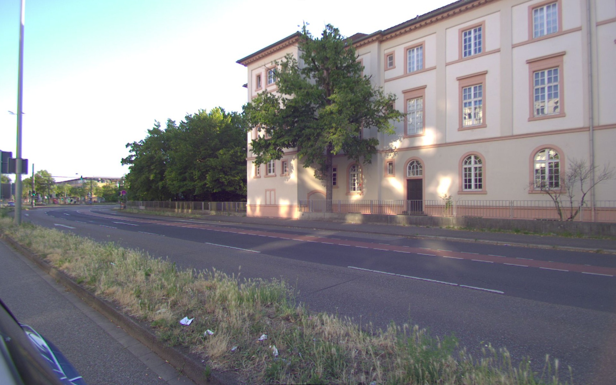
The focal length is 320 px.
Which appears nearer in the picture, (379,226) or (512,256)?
(512,256)

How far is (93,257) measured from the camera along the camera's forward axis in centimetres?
694

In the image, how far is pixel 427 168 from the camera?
814 inches

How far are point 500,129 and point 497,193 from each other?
3.49 m

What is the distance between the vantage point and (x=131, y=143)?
140 ft

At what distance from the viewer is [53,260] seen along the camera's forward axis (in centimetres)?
675

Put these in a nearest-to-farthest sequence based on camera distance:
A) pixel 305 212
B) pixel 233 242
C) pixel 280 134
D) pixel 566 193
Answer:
pixel 233 242 → pixel 566 193 → pixel 280 134 → pixel 305 212

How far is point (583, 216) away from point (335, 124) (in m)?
12.7

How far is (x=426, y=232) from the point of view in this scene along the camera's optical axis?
1473cm

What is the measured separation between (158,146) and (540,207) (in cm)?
3464

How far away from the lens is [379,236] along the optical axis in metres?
14.4

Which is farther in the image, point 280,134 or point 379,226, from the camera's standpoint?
point 280,134

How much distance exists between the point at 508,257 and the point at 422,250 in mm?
2249

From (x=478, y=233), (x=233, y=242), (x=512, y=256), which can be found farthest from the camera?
(x=478, y=233)

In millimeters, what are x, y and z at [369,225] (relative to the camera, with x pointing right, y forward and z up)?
(3801, 18349, -1881)

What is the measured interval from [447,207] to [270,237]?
9.61 metres

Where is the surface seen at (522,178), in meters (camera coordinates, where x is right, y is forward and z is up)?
(11.78, 17.17, 0.66)

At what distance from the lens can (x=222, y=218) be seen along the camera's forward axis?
86.4 ft

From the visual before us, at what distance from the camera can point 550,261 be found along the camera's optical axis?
8155 mm

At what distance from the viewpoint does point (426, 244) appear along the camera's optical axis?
11.6 m

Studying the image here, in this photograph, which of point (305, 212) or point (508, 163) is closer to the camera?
point (508, 163)

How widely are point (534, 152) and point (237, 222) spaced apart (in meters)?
18.4

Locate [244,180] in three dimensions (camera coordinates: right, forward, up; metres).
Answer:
(-6.05, 33.08, 1.11)
